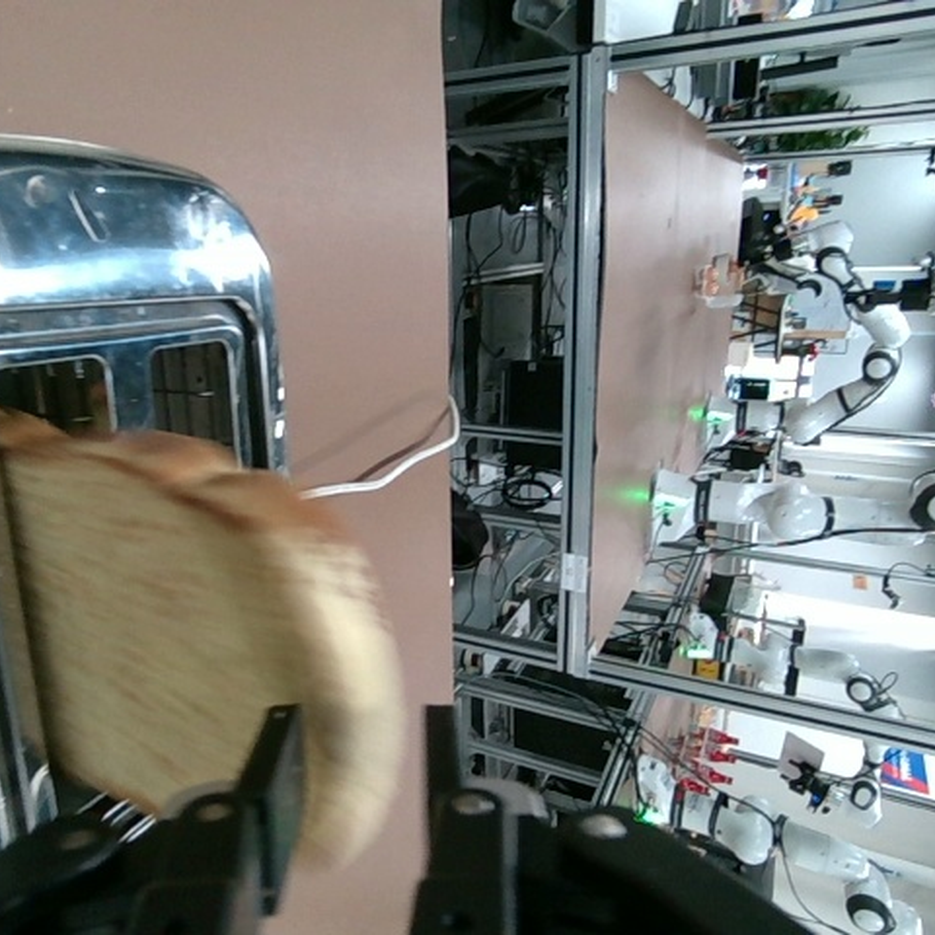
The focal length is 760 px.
Report the distance the toaster lies ahead of the fingertips along the gripper's heading.
Answer: Only counting the approach direction, the toaster is forward of the fingertip plane by 2.0 inches.
Report the distance the bread lies ahead of the fingertips along the gripper's heading.
Answer: Only counting the approach direction, the bread is forward of the fingertip plane by 0.6 inches.
Relative to the claw's center line in the wrist camera, how far up or down is the bread?
Answer: In the wrist camera image, the vertical offset of the bread from the gripper's pointing line is 1.1 inches up.
How far should the hand move laterally to line up with the bread?
Answer: Taken left-right from the claw, the bread is located 1.5 inches to the left.
